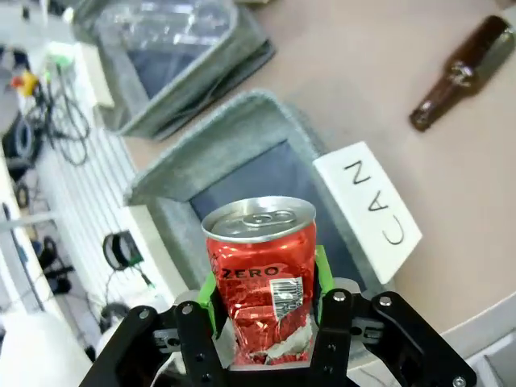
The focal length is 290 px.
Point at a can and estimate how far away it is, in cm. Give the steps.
Location: (260, 241)
Endpoints: (216, 280), (313, 280)
Apparent size = 313 − 216 = 97 px
Physical size ≈ 4.0 cm
Distance from the camera = focal length × physical size / apparent size = 290 × 4.0 / 97 = 12.0 cm
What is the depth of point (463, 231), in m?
0.30
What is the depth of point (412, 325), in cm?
8.6
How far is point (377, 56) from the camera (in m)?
0.31
